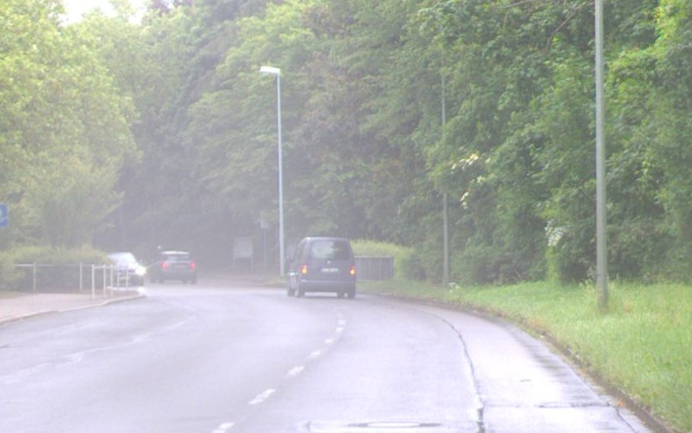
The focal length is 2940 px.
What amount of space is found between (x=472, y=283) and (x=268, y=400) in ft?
172

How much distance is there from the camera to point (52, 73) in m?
79.0

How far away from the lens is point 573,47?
72.9 m

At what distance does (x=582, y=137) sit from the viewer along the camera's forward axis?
76.2 m

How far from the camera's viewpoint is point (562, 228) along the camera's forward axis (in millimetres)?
78158

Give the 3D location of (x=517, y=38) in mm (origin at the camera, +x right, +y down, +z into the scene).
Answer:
(4223, -4364, 72426)

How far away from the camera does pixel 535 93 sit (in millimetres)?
71836

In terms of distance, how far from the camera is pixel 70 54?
256ft

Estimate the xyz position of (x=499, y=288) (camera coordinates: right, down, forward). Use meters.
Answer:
(3.80, 1.76, 72.88)

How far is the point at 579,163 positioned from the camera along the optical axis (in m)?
67.6

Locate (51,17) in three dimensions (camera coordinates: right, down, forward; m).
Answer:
(-7.51, -5.03, 75.78)

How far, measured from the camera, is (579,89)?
67.6m

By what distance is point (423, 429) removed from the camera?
23.0 metres
